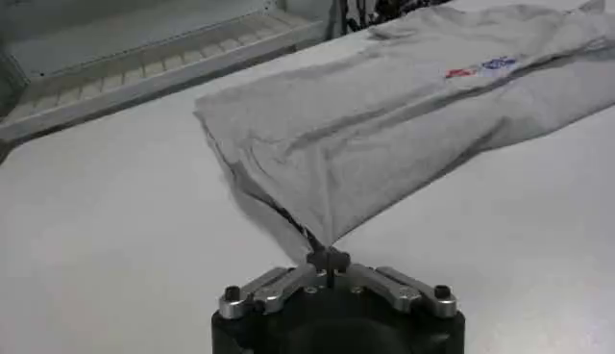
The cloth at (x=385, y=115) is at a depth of 340 mm.
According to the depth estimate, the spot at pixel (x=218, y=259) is 246 mm from the camera.
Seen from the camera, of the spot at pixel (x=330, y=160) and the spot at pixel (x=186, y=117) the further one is the spot at pixel (x=186, y=117).
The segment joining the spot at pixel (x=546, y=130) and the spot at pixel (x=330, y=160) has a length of 204 mm.
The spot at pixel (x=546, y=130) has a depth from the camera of 294 mm.
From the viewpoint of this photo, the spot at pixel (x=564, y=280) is 185 mm away.
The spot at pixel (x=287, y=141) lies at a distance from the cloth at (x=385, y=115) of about 109 mm.
